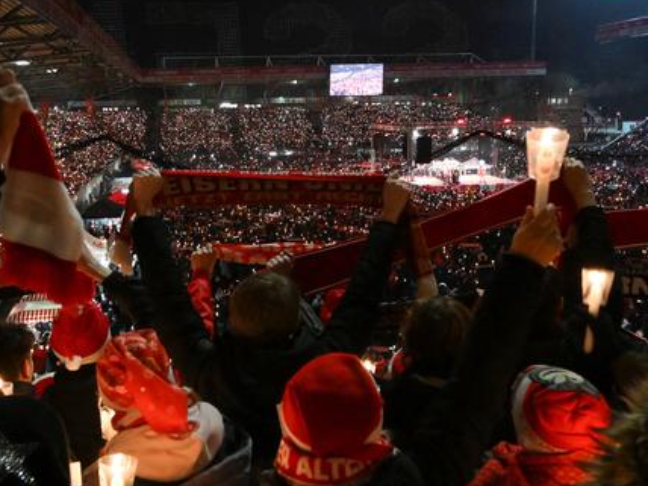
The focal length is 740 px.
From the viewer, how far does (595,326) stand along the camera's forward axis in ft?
11.7

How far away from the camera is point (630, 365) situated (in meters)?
3.40

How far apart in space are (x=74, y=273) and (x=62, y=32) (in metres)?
11.2

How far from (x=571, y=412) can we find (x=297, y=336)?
103cm

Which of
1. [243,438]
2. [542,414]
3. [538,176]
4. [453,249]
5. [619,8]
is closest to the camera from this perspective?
[542,414]

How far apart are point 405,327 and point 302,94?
39424mm

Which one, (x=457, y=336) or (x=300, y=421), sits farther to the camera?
(x=457, y=336)

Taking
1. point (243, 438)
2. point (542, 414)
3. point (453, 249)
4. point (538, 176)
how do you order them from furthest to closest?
1. point (453, 249)
2. point (538, 176)
3. point (243, 438)
4. point (542, 414)

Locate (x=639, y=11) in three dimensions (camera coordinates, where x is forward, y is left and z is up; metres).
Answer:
(52.70, -21.25, 15.70)

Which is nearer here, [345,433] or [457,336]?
[345,433]

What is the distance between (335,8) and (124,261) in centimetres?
3801

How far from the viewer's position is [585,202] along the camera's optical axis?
3.51 metres

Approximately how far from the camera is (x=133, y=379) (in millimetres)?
2404

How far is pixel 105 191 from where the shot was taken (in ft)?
83.6

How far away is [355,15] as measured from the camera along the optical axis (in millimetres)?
40179

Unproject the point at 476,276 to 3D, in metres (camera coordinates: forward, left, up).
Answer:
(8.30, -1.64, -0.38)

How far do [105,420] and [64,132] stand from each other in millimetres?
31747

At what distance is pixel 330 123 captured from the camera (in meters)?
44.3

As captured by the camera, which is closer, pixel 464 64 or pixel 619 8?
pixel 464 64

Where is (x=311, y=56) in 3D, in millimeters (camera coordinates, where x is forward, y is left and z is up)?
(35934, 728, 8955)

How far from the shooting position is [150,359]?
9.21 feet

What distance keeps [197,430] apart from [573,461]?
114cm

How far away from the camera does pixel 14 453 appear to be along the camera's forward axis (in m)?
1.41
